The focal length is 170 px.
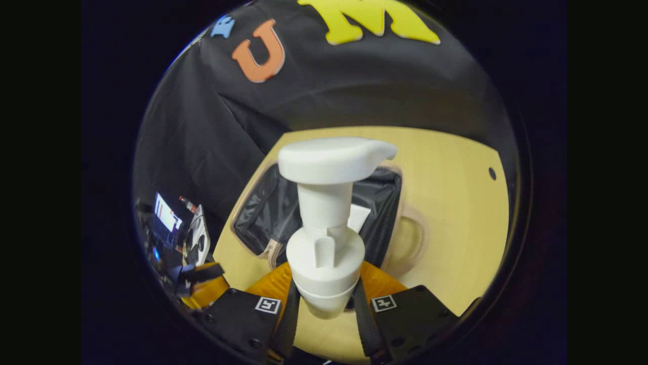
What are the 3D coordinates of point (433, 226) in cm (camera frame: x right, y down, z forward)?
(26.5, 7.5, 32.1)

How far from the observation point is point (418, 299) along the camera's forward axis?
0.198 feet

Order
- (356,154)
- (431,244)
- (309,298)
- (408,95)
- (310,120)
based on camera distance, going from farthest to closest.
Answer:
(310,120)
(408,95)
(431,244)
(309,298)
(356,154)

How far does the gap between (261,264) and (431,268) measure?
42.2cm

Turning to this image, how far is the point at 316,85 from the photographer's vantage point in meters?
0.474

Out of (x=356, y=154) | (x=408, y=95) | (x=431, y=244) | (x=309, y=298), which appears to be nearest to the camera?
(x=356, y=154)

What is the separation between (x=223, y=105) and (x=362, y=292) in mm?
755

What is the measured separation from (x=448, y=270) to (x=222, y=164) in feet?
3.403

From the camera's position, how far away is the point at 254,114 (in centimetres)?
55.4

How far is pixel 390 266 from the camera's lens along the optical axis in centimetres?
30.9

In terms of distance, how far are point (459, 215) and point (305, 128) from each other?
0.651m

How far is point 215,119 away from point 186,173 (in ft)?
1.615

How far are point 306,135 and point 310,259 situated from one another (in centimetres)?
66.5

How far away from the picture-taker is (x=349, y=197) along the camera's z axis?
6.5 cm

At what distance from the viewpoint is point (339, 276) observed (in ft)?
0.245

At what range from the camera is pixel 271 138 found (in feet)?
2.224

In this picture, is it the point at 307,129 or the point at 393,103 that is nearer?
the point at 393,103

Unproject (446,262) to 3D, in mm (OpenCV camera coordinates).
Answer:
(278, 161, 261)

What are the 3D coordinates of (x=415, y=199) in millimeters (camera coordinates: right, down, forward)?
(242, 4, 373)

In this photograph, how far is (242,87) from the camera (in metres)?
0.432

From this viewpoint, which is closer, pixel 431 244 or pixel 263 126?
pixel 431 244

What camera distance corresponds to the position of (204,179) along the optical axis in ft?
2.758

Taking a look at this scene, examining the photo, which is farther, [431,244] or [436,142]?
[436,142]
